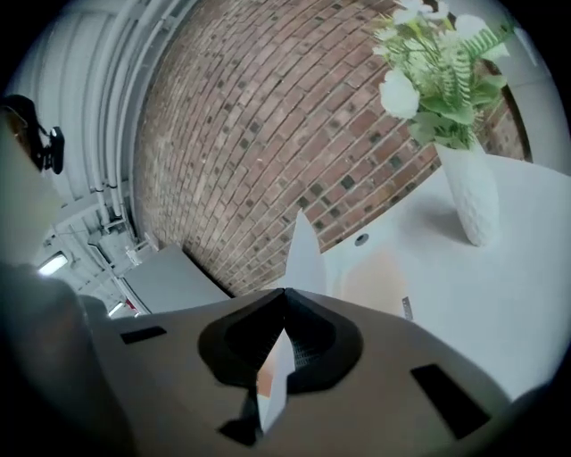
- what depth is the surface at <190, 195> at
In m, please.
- 0.744 m
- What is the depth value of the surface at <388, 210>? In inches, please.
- 16.5 in
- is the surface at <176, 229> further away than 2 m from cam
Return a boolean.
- False
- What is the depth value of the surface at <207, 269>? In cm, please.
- 106.2 cm
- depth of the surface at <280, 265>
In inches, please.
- 29.0 in
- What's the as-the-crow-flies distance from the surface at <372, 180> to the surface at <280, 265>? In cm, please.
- 60.7 cm
